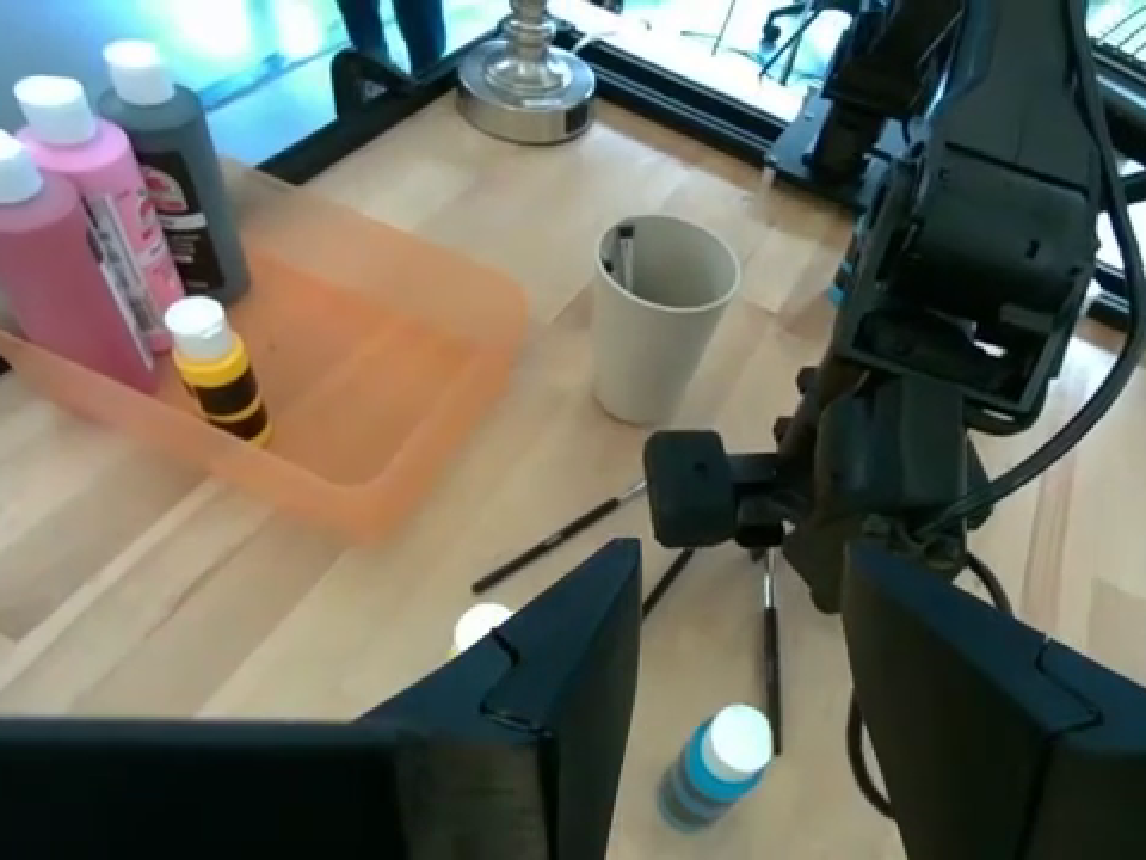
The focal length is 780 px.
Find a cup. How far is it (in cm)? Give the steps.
Position in the image: (657, 354)
Endpoints: (600, 401), (688, 224)
Apparent size = sqrt((688 - 600)^2 + (401 - 224)^2) = 198 px
Real size: about 12.8 cm
Depth = focal length * real size / apparent size = 780 * 12.8 / 198 = 50.4 cm
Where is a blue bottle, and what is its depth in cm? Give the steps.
Position in the image: (712, 777)
Endpoints: (687, 740), (743, 796)
Apparent size = sqrt((743 - 687)^2 + (796 - 740)^2) = 79 px
Real size: about 3.2 cm
Depth = focal length * real size / apparent size = 780 * 3.2 / 79 = 31.6 cm
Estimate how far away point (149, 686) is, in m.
0.371
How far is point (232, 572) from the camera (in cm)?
41.3
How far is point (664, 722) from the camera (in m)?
0.410
